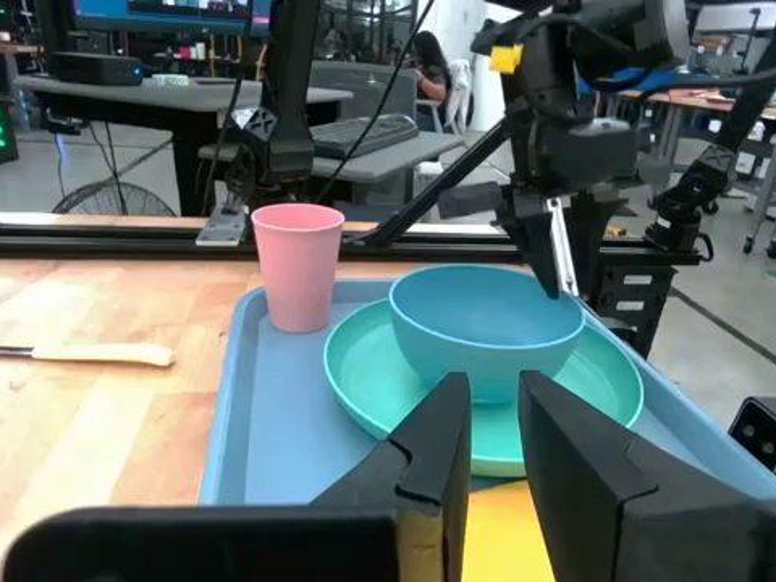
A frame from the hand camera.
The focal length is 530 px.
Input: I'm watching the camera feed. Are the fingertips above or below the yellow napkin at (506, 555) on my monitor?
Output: Above
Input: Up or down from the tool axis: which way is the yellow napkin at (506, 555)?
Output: Down
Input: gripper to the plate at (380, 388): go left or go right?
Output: Left
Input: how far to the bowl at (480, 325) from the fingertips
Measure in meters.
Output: 0.370 m
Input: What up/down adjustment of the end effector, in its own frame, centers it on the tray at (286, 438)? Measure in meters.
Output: Down 0.164 m
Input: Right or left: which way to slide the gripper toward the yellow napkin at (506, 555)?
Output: Right
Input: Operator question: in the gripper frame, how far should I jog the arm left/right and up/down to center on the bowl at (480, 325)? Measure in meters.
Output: Right 0.025 m; down 0.133 m
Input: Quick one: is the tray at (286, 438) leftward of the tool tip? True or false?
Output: True
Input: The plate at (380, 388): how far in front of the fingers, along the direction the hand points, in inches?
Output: 10.7 in
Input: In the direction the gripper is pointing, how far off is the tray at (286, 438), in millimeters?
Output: 214 mm
